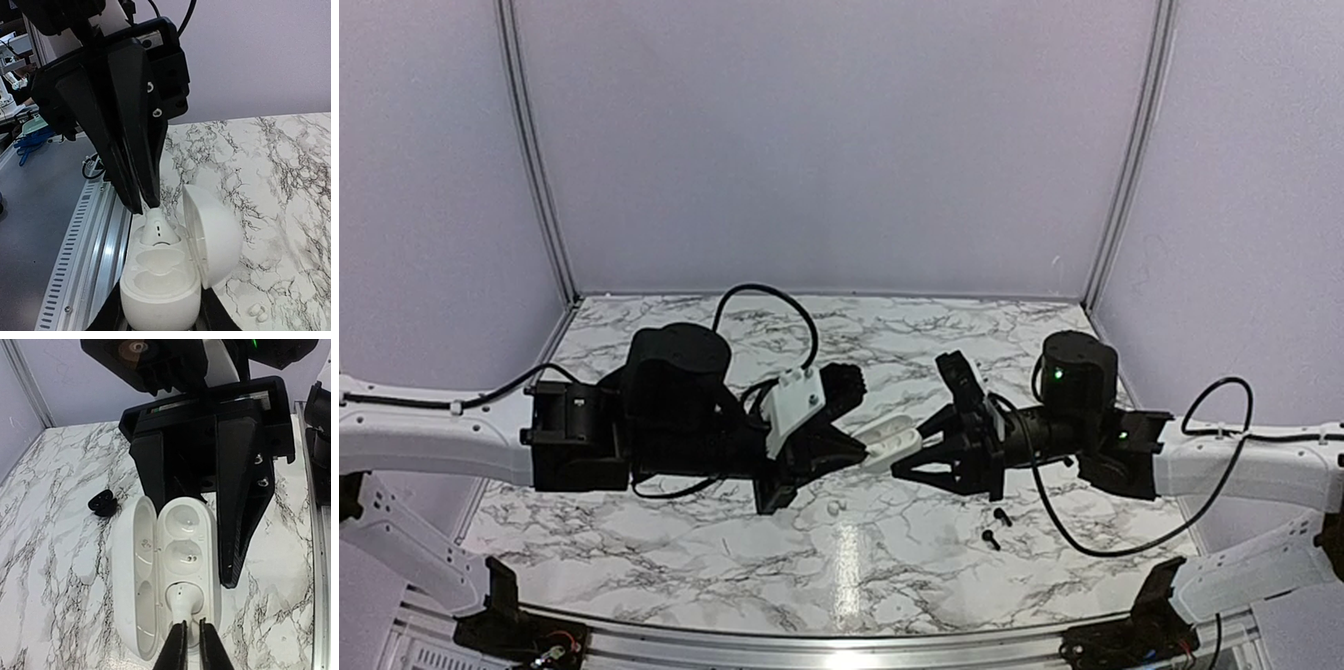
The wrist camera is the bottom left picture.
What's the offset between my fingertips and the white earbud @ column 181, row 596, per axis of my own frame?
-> 0.004 m left; 0.006 m up; 0.015 m forward
